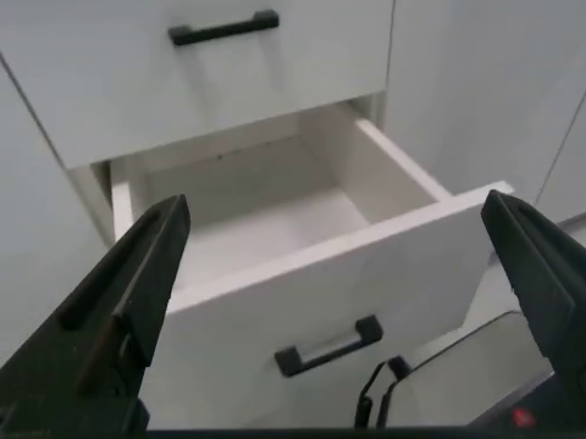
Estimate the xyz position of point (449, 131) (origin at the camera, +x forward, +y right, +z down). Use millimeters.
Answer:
(583, 224, -129)

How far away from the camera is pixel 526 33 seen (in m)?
0.526

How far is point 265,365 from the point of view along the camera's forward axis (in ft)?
1.158

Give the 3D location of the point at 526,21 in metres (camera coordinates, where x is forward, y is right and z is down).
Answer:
(0.509, 0.297, -0.253)

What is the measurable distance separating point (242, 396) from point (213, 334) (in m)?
0.103

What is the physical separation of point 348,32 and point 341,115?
133mm

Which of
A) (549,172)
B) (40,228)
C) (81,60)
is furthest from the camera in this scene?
(549,172)

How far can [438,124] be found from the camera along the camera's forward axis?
56.1 centimetres

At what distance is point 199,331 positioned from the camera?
29.6 cm

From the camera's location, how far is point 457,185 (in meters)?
0.683

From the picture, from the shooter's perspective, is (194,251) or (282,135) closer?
(194,251)

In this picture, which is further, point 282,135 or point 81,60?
point 282,135

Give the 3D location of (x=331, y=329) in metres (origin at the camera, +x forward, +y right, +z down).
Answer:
(0.356, 0.032, 0.097)

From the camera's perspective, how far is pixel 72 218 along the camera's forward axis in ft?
1.406

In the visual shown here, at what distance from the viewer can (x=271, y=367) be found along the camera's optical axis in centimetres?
36.0

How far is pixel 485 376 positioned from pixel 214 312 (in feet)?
1.471

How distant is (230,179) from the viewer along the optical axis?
0.651 meters

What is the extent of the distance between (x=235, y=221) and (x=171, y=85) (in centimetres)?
23.2

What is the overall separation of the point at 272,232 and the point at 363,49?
254 mm

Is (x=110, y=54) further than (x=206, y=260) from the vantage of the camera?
No

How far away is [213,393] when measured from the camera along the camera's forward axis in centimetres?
35.1

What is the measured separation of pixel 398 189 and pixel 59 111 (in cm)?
33.6

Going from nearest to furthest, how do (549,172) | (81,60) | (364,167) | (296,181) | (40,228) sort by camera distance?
(81,60) < (40,228) < (364,167) < (296,181) < (549,172)
